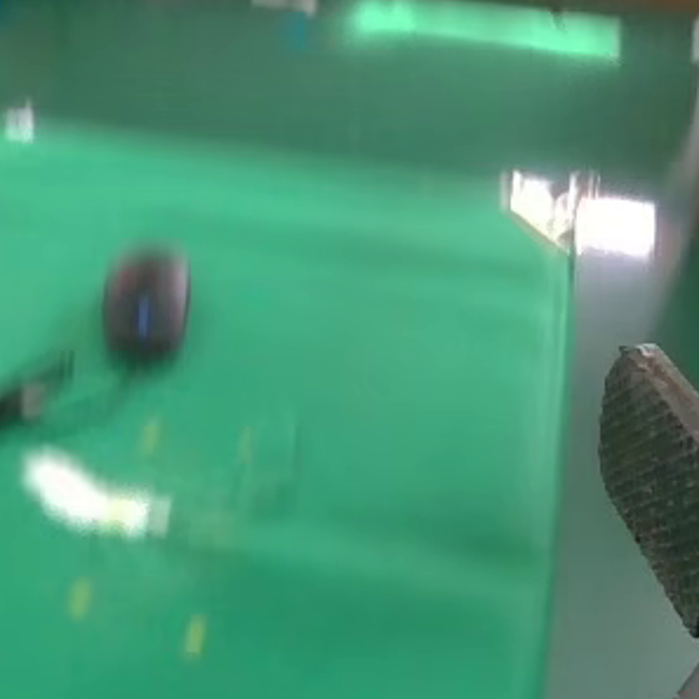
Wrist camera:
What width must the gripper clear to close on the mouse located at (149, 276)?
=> 5.9 centimeters.
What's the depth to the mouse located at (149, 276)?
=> 73.3 centimeters.
